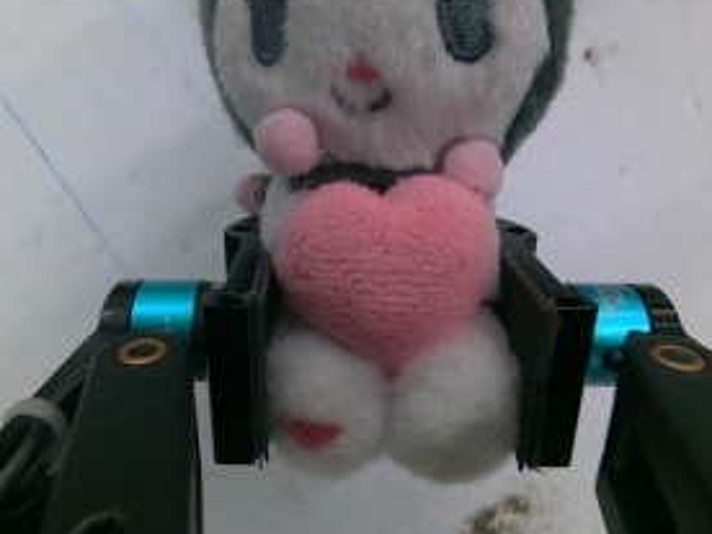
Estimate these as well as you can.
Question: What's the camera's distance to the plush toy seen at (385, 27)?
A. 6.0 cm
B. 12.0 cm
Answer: A

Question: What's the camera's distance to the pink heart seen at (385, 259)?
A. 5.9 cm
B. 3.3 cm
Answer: A

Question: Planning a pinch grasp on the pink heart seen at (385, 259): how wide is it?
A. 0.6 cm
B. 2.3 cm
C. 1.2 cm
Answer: B

